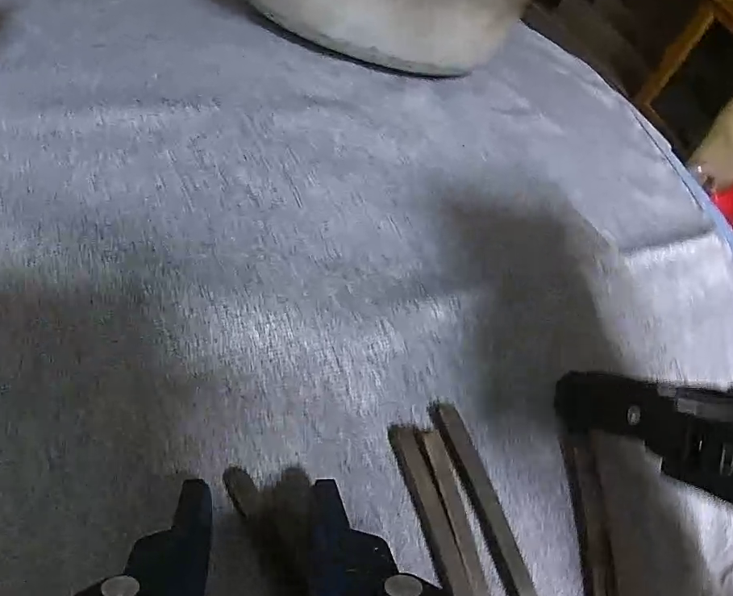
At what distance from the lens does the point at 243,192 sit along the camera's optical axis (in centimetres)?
17.4

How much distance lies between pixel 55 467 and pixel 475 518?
0.123 metres

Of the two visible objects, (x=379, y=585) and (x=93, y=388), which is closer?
(x=379, y=585)

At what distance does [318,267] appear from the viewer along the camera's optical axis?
167 millimetres

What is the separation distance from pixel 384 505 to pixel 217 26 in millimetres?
251

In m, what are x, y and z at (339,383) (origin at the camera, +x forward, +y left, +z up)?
(0.147, 0.008, -0.026)

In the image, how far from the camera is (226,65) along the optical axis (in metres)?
0.217

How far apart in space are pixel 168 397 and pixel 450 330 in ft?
0.321

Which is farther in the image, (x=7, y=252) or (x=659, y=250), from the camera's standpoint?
(x=659, y=250)

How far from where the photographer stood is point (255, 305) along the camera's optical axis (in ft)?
0.495

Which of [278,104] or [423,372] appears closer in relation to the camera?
[423,372]

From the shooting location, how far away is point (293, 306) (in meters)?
0.156

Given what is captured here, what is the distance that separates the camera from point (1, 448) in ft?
0.327

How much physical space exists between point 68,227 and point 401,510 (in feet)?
0.455

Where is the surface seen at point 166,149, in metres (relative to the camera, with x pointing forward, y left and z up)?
(0.174, 0.074, 0.059)

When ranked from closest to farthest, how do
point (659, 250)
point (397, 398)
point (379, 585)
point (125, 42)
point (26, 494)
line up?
point (379, 585) < point (26, 494) < point (397, 398) < point (125, 42) < point (659, 250)

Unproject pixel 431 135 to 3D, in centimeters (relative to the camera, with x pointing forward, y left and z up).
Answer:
(23.7, -3.5, 8.0)

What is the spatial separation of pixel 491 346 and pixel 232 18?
0.224 m

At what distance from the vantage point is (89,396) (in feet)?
0.384

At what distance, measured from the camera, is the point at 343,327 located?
0.518 ft

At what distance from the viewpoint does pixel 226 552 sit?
0.110 meters

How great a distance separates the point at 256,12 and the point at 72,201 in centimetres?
18.3

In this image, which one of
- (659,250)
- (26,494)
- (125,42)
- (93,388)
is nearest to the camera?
(26,494)
